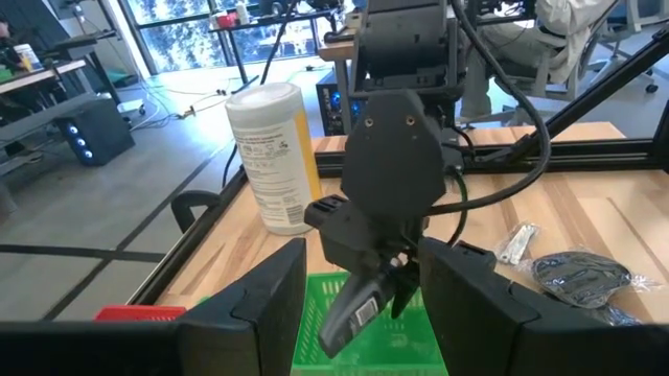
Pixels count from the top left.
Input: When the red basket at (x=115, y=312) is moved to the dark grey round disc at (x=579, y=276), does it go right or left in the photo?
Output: Right
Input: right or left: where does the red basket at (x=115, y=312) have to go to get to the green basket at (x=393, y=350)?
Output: Right
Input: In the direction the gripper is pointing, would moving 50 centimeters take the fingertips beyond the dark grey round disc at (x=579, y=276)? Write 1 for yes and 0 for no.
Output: 1
